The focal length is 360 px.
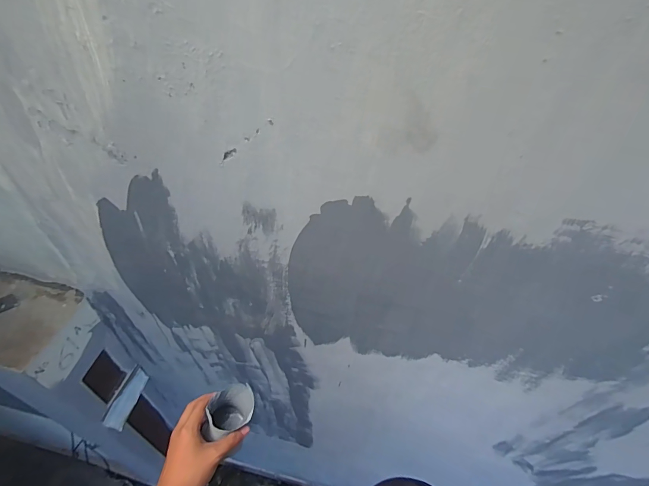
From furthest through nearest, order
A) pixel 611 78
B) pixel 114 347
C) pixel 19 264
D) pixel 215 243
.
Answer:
pixel 114 347 > pixel 19 264 > pixel 215 243 > pixel 611 78

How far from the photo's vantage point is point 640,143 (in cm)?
39.4

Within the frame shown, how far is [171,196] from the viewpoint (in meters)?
0.626

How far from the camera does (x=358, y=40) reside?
38.8cm

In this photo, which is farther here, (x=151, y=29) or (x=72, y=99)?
(x=72, y=99)

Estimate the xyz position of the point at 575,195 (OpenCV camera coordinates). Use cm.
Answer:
(31.6, -6.0, 45.5)

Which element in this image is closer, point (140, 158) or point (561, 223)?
point (561, 223)

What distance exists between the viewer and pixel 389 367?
898 mm

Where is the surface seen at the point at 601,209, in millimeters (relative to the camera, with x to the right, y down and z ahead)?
(353, -43, 460)

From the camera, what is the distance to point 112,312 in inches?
40.50

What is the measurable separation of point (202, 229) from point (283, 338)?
37.3cm

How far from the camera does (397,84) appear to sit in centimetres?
41.0

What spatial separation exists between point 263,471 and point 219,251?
211.5 cm

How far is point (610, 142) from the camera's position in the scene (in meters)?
0.397

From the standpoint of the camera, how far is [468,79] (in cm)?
38.9

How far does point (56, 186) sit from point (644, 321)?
41.29 inches

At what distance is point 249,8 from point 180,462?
58.7cm

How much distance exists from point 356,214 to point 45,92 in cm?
48.5

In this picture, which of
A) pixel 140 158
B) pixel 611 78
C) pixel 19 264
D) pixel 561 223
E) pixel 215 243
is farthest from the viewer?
pixel 19 264

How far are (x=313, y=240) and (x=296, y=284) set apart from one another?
145 mm

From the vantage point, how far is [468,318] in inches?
27.47

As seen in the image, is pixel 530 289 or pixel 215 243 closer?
pixel 530 289

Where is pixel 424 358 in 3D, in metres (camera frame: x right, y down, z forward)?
(0.230, 0.266, 0.835)
